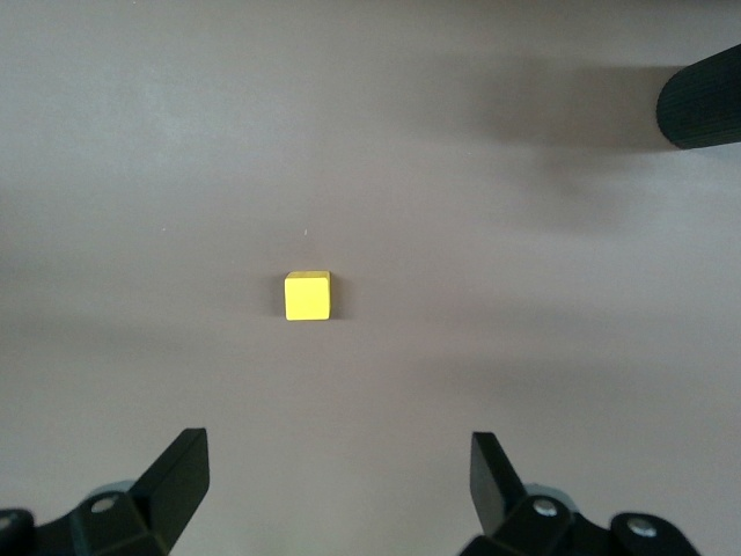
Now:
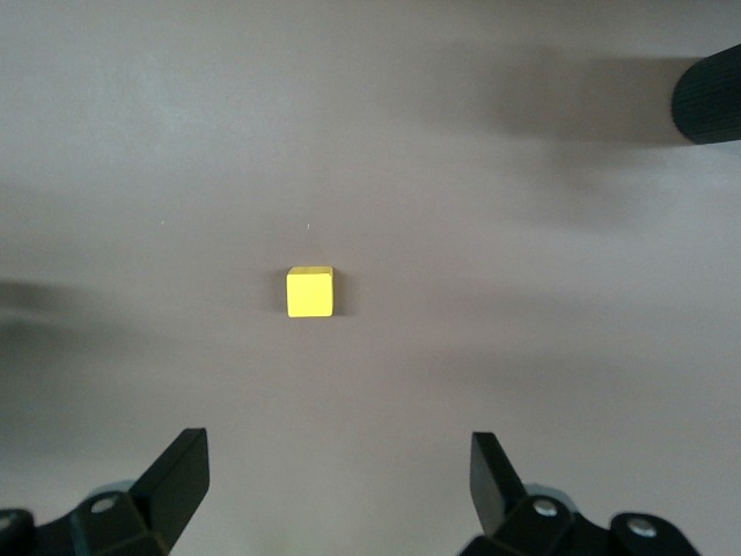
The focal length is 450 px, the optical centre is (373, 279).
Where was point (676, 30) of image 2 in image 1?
[659, 40]
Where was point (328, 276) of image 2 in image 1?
[325, 280]
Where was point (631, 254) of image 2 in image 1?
[622, 256]
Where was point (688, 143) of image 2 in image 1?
[673, 148]
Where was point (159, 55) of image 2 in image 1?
[161, 68]
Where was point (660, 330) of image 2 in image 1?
[652, 331]
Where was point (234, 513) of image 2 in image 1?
[234, 517]
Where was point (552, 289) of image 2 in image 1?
[545, 291]
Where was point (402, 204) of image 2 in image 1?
[397, 210]
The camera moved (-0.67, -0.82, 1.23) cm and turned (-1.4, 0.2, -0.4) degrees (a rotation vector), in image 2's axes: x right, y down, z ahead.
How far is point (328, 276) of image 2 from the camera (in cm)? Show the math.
Same point in image 1: (325, 280)
Lens distortion: small
Corrected for the turn = (325, 280) rotated by (1.4, -0.2, 0.4) degrees = (323, 269)
Parallax in y = 269 − 276 = -7 px, too small to triangulate
Estimated depth ≈ 49.9 cm
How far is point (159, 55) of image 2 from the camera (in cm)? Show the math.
Same point in image 1: (161, 68)
Lens distortion: small
Corrected for the turn = (161, 68) rotated by (1.4, -0.2, 0.4) degrees = (158, 53)
Parallax in y = 53 − 55 = -2 px, too small to triangulate
Estimated depth ≈ 49.5 cm
